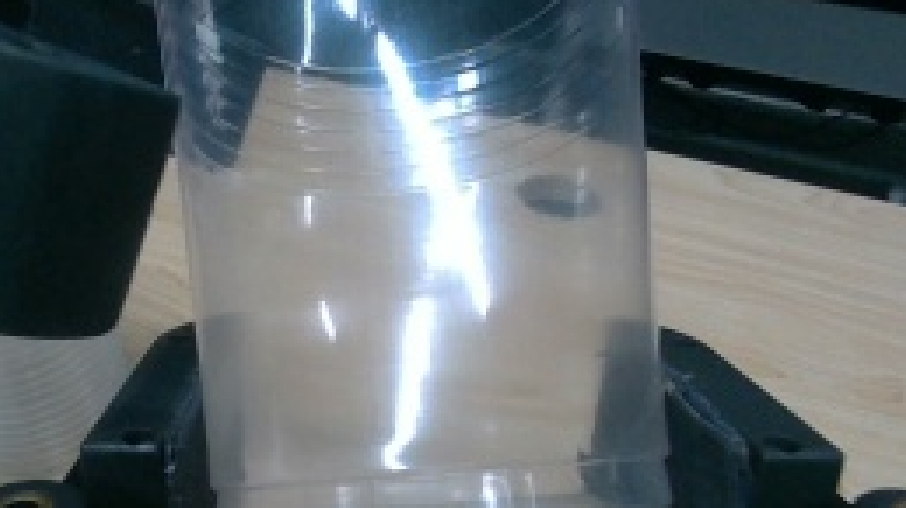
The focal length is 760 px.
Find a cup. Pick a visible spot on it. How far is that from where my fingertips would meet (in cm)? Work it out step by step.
Where the fingertips would meet: pixel (405, 387), depth ≈ 11.2 cm
Cup: pixel (404, 78), depth ≈ 7.4 cm
Forward = object depth - fingertip depth = 7.4 - 11.2 = -3.8 cm
Right of the fingertips ≈ -0.3 cm
Down from the fingertips ≈ -3.2 cm
Straight-line distance = √(forward² + right² + down²) = √((-3.8)² + (-0.3)² + (-3.2)²) = 5.0 cm
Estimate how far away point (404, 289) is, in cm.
7.4
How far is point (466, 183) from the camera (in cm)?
7.4
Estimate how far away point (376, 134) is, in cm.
7.4
